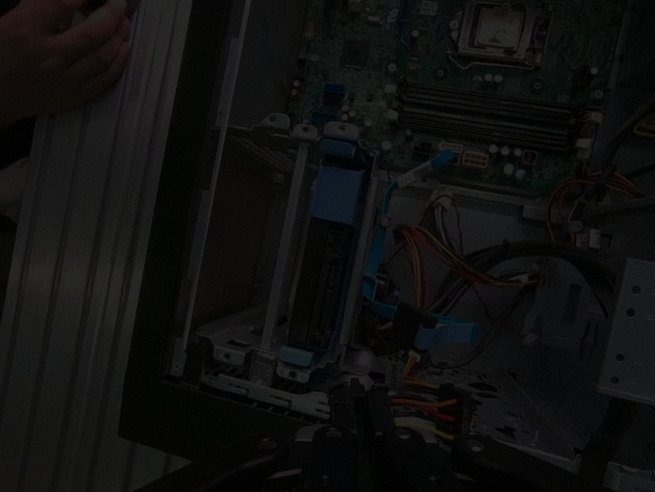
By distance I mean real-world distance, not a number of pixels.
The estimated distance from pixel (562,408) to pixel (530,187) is 6.4 in.
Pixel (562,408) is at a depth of 10.8 in.
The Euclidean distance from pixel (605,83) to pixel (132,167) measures 16.4 in.
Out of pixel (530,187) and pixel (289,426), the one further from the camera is pixel (530,187).
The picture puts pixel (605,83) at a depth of 12.1 in.
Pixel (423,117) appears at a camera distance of 12.8 in.
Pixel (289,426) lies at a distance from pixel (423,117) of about 9.9 in.
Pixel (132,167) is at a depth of 15.6 in.
